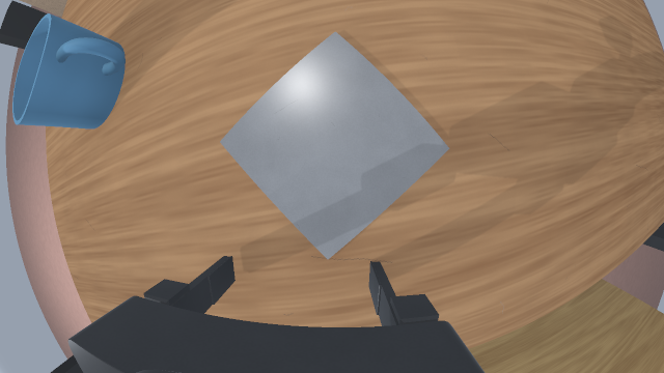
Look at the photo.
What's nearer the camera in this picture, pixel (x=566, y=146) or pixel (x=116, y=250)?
Pixel (x=566, y=146).

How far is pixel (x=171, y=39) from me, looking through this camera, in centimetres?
13.2cm.

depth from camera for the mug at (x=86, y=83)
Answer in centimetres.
10.2cm.

